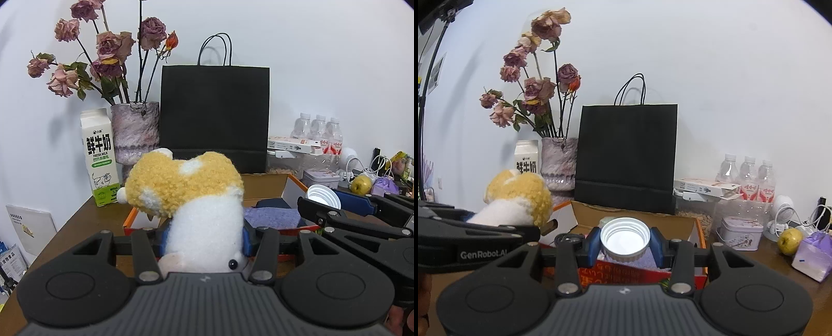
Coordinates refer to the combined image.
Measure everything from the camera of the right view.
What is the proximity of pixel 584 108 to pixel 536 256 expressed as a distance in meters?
0.462

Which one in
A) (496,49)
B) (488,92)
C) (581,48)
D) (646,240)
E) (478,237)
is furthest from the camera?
(496,49)

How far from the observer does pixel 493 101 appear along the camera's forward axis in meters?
0.468

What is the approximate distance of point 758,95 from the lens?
1.392 feet

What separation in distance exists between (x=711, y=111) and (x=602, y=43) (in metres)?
0.425

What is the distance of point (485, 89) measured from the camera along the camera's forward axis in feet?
2.258

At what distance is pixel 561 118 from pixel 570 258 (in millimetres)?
455

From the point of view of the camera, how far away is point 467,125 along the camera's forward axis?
0.756 m

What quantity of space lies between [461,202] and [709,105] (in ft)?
4.517

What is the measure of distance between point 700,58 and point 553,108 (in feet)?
1.610

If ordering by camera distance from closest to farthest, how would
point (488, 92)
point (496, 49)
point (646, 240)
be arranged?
point (646, 240)
point (488, 92)
point (496, 49)

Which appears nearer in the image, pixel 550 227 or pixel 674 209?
pixel 550 227

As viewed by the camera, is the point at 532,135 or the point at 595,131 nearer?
the point at 595,131

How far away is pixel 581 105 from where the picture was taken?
575 mm

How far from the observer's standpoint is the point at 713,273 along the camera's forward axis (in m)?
0.072

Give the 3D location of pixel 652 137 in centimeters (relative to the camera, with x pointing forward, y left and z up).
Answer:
(42.5, -6.1, 11.0)

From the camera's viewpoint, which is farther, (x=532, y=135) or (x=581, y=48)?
(x=532, y=135)

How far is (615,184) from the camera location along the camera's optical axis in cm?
47.1

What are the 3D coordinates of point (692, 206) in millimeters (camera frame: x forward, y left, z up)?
(439, -160, -48)

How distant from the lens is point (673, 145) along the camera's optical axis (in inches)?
16.08

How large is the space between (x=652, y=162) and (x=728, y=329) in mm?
411

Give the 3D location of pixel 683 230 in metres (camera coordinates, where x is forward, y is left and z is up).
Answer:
(0.426, -0.135, -0.103)

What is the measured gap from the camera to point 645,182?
446 mm
